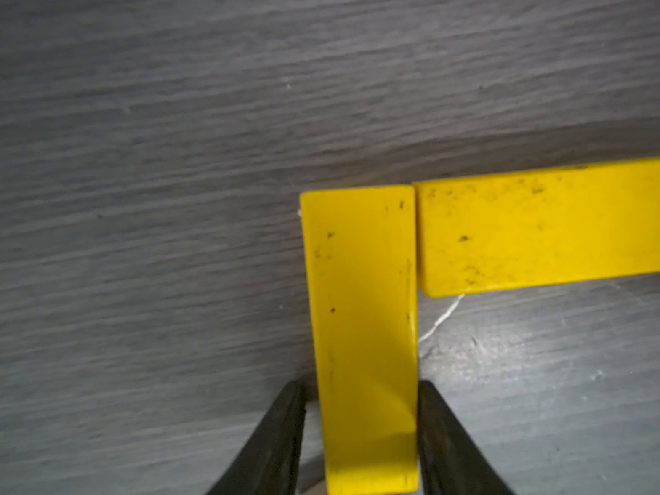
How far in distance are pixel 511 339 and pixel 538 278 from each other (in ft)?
0.107

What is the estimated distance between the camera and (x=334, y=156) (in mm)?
79

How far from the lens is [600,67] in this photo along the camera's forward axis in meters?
0.070

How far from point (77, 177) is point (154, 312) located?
0.136ft

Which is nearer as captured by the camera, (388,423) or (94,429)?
(388,423)

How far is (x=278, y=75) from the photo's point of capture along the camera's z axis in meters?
0.076

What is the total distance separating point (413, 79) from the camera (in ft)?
0.242

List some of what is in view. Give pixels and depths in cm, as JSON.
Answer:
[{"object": "side yellow block", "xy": [362, 281], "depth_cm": 6.9}]

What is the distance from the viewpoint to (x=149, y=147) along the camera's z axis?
8.2cm

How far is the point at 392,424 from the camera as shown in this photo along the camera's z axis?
77mm

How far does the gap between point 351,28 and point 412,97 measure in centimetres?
2.3

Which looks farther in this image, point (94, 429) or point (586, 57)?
point (94, 429)

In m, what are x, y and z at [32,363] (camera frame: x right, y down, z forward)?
(-0.092, 0.033, 0.097)

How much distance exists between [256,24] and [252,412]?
4.30 inches

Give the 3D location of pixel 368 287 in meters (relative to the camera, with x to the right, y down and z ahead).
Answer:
(0.010, 0.009, 0.069)

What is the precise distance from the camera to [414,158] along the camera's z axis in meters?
0.078

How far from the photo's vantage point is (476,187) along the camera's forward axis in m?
0.063
